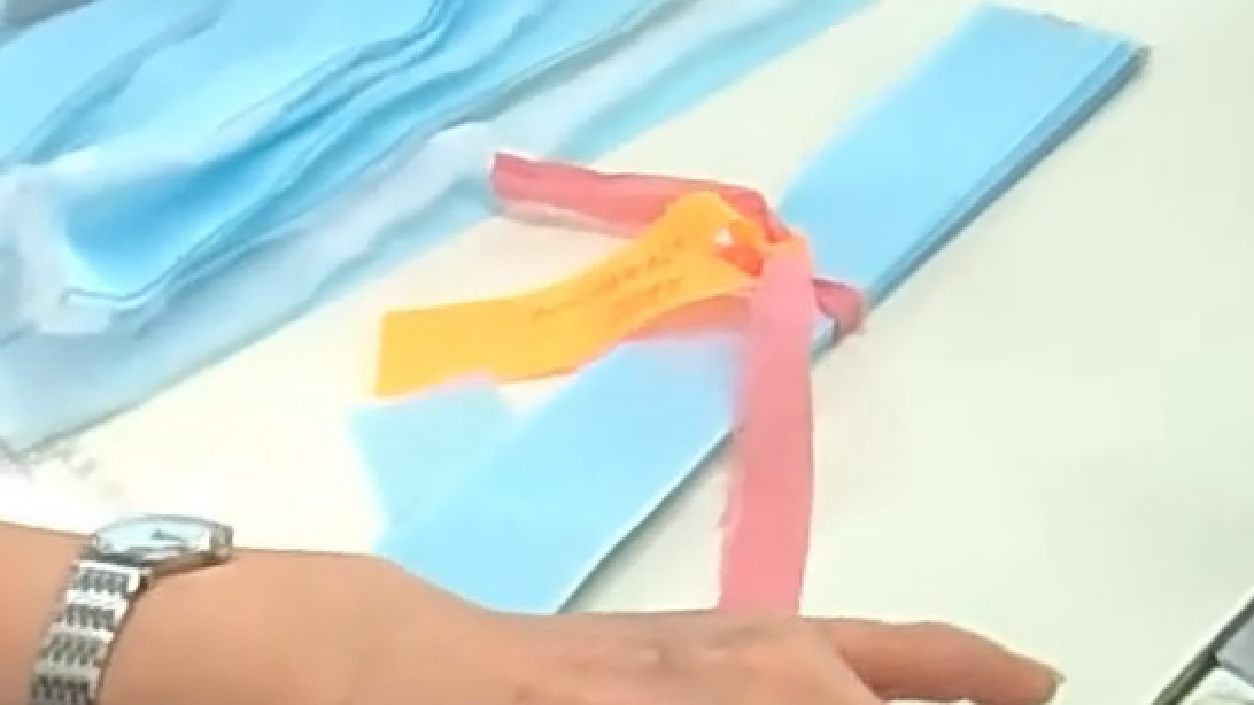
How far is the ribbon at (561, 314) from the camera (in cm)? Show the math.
Edge pixels: (375, 394), (768, 240)
True span ~ 11.4 cm
Apparent span = sqrt((768 - 375)**2 + (394 - 240)**2) = 422 px
Focal length ~ 1520 px
Distance from the camera = focal length * true span / apparent span = 1520 * 11.4 / 422 = 41.1 cm
